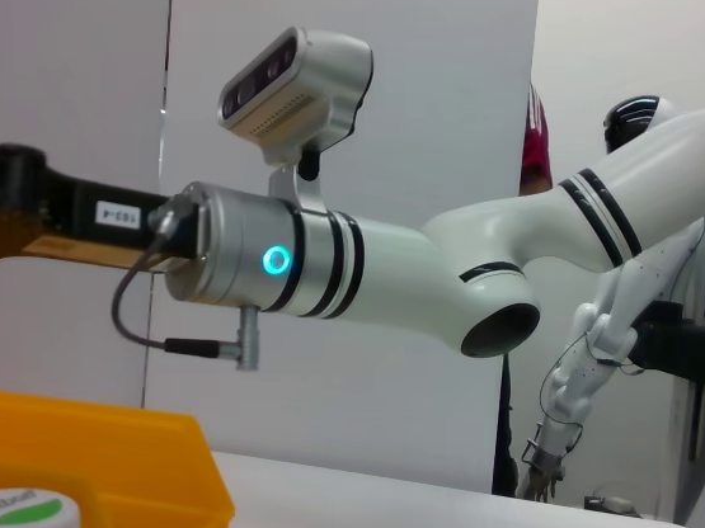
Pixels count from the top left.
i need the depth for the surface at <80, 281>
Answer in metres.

roughly 0.784 metres

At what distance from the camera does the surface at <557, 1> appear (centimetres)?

roughly 245.7 centimetres

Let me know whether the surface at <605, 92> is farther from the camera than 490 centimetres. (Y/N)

N

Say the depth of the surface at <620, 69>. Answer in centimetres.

roughly 242.1 centimetres

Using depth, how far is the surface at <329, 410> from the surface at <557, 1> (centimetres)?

roughly 199.4 centimetres

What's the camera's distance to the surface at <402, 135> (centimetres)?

roughly 83.2 centimetres

